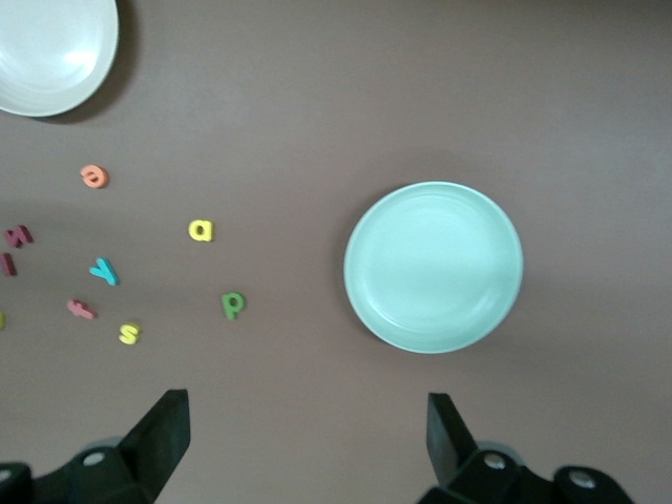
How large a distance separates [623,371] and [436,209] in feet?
1.03

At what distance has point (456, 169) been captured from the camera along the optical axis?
46.3cm

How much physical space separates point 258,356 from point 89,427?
10.08 inches

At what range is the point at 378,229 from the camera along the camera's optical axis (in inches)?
18.36

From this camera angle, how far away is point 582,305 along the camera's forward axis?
1.596 feet

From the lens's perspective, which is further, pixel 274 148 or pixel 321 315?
pixel 321 315

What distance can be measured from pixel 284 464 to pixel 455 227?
1.250 feet

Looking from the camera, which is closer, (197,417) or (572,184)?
(572,184)

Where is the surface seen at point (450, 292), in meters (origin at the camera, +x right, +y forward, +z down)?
(0.133, 0.483, 0.046)

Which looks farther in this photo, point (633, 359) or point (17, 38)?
point (633, 359)

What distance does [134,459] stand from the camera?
4.43 inches

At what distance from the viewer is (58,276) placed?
1.641 feet

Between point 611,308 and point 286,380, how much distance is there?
0.41 m

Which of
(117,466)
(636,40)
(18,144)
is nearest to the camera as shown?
(117,466)

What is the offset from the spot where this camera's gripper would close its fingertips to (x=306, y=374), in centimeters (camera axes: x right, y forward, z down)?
(-3.0, 35.0, 9.3)

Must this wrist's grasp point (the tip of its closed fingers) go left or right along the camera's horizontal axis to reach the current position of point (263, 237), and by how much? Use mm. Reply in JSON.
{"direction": "left", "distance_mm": 79}

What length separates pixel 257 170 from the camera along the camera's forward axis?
47.0cm

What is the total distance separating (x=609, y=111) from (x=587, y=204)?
4.06 inches

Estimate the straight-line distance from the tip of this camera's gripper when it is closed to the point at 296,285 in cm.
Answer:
33.2

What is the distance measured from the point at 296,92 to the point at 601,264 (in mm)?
407

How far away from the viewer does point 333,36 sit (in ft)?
1.45

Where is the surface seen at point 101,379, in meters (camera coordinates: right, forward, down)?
(-0.309, 0.525, 0.164)

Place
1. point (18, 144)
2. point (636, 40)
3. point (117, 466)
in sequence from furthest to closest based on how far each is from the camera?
point (18, 144) > point (636, 40) > point (117, 466)

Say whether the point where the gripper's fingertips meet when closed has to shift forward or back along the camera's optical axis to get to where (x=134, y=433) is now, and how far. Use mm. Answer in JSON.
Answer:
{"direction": "back", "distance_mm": 45}

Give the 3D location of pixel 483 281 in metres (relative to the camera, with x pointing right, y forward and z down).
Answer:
(0.170, 0.477, 0.033)

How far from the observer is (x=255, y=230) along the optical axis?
48.3cm

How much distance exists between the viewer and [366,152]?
18.20 inches
